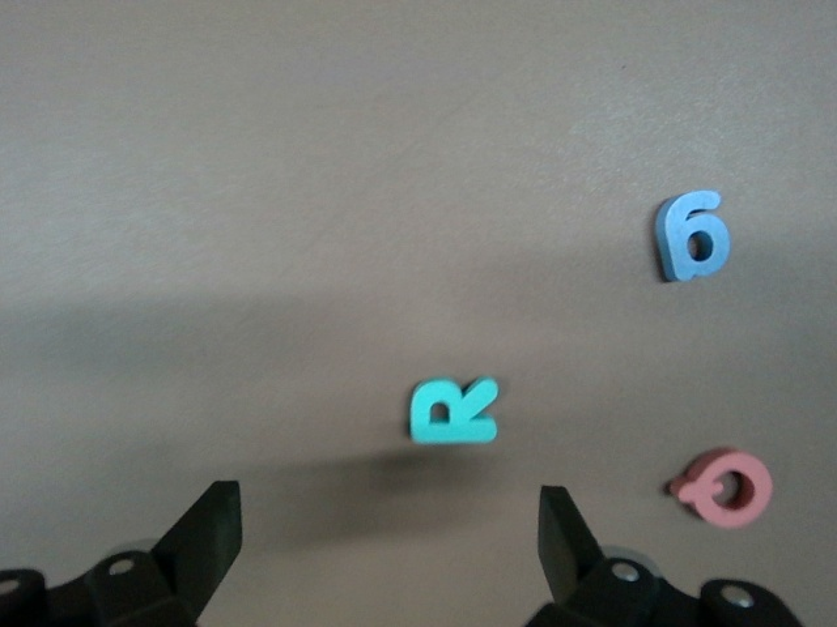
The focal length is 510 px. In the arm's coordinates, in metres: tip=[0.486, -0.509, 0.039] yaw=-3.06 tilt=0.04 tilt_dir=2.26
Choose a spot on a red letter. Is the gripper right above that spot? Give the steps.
Red letter: at (723, 486)
Where the gripper would land: (394, 456)
Error right in the image ~ 0.138 m
Error up in the image ~ -0.016 m
Image right, in the arm's axes = (cos(yaw), sin(yaw)) = (cos(-3.06), sin(-3.06)) = (-0.997, -0.082)
Image up, in the arm's axes = (-sin(yaw), cos(yaw)) = (0.082, -0.997)
Move = error right * image right + error up * image up = 0.138 * (-0.997, -0.082) + (-0.016) * (0.082, -0.997) = (-0.139, 0.005) m
Goal = tip + move = (0.486, -0.509) + (-0.139, 0.005) = (0.347, -0.504) m
Distance to move = sqrt((-0.139)**2 + 0.005**2) = 0.139 m
Lined up (within 0.02 m)? 0.139 >= 0.02, so no
